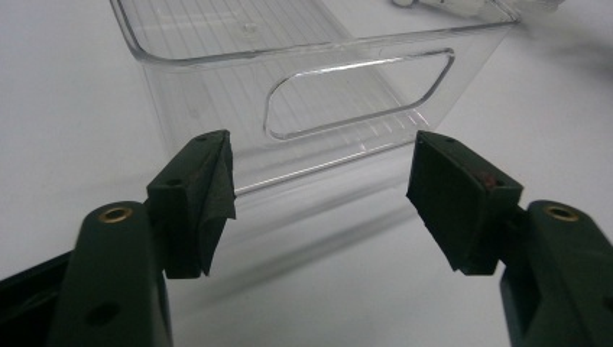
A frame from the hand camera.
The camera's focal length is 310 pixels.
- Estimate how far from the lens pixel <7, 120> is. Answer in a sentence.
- From the viewpoint of this photo, pixel <7, 120> is 6.0 in away.
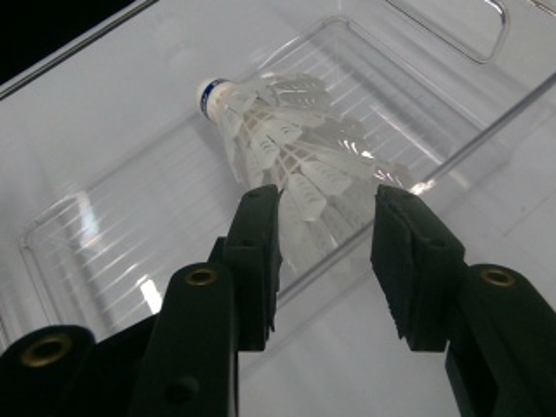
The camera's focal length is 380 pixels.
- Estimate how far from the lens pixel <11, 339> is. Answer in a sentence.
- From the viewpoint of this photo, pixel <11, 339> is 8.5 in away.
